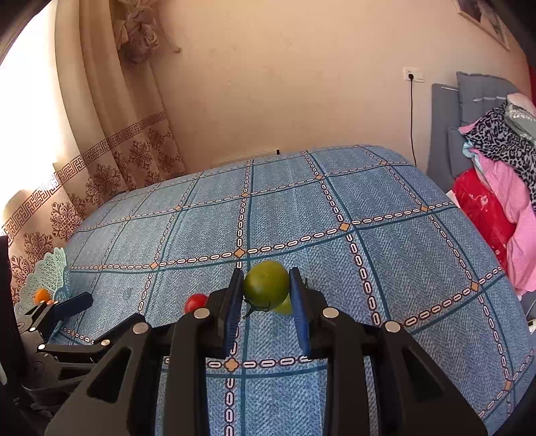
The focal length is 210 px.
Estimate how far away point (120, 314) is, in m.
0.195
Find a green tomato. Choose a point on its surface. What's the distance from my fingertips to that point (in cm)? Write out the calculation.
Where the fingertips would meet: at (267, 278), depth ≈ 12.9 cm
Green tomato: at (266, 285), depth ≈ 10.6 cm
Forward = object depth − fingertip depth = 10.6 − 12.9 = -2.3 cm
Right of the fingertips ≈ -0.1 cm
Down from the fingertips ≈ -0.3 cm
Distance = √(forward² + right² + down²) = √((-2.3)² + (-0.1)² + (-0.3)²) = 2.3 cm
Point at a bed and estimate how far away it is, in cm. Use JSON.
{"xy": [385, 262], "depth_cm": 18.4}
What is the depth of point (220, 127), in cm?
108.1
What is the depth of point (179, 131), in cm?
107.5
